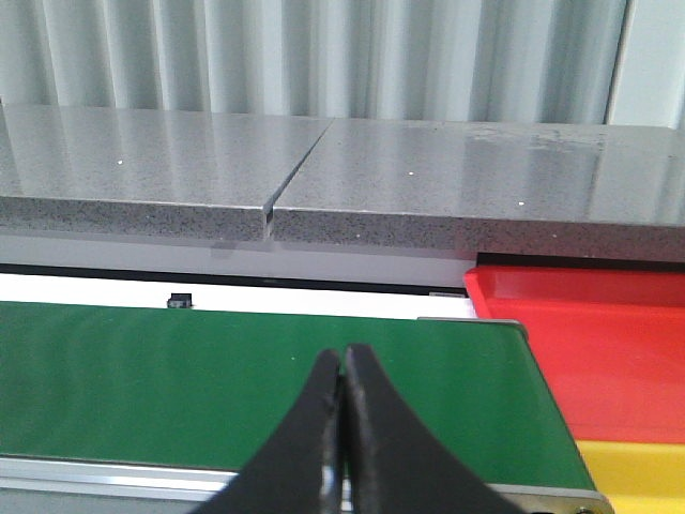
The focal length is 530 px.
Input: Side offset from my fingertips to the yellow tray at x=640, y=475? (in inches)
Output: right by 7.1
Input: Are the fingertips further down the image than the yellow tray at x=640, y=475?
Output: no
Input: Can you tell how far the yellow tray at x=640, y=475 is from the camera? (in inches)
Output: 12.8
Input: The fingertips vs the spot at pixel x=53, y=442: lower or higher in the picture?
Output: higher
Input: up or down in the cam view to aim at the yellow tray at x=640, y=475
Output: down
